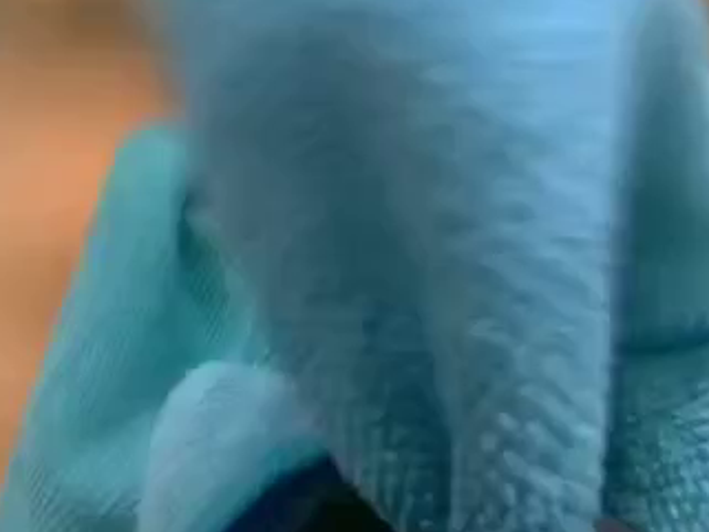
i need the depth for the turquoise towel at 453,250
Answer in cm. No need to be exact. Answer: About 8 cm
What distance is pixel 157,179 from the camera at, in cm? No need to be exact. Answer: About 17 cm
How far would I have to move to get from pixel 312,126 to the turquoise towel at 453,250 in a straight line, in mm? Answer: About 22 mm
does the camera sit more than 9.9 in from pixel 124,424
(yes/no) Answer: No
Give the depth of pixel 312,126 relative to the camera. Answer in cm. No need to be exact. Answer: About 8 cm
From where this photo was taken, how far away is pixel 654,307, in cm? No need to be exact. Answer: About 12 cm
